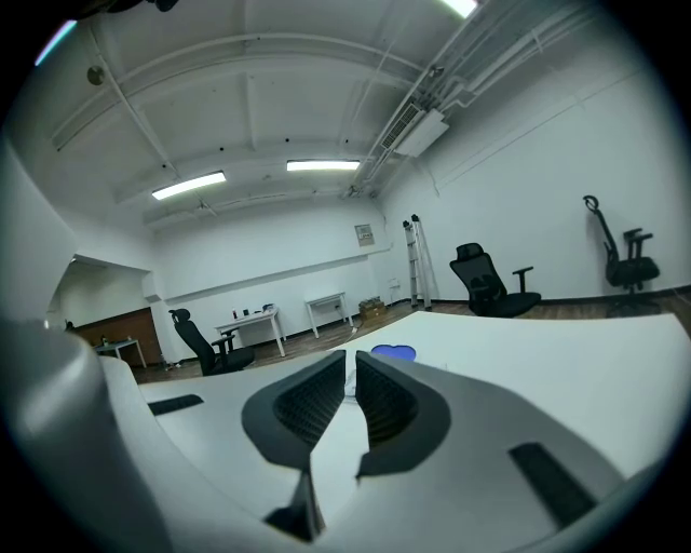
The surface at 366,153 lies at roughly 2.73 metres from the camera.
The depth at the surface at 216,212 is 2.82 metres.
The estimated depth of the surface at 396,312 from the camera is 3.30 metres.
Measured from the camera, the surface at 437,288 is 2.99 metres away.
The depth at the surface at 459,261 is 1.60 metres.
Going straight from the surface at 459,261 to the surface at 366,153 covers 2.60 metres.
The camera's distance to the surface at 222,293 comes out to 2.86 metres.
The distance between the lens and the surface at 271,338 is 3.07 metres.
